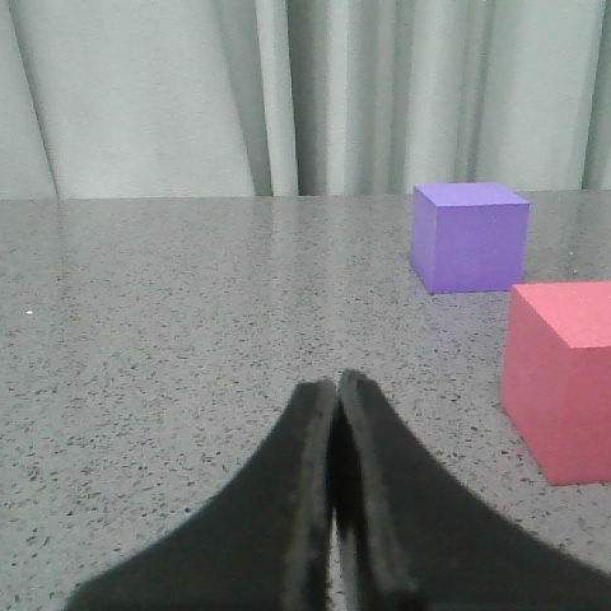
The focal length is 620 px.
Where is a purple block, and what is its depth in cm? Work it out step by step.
Pixel: (470, 225)
Edges: (413, 237), (525, 237)
Size in pixels = 525 − 413 = 112 px
Physical size ≈ 7.8 cm
Depth = focal length × physical size ÷ size in pixels = 620 × 7.8 ÷ 112 = 43.2 cm
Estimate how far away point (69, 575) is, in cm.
19.8
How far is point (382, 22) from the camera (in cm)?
62.8
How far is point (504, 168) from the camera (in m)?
0.68
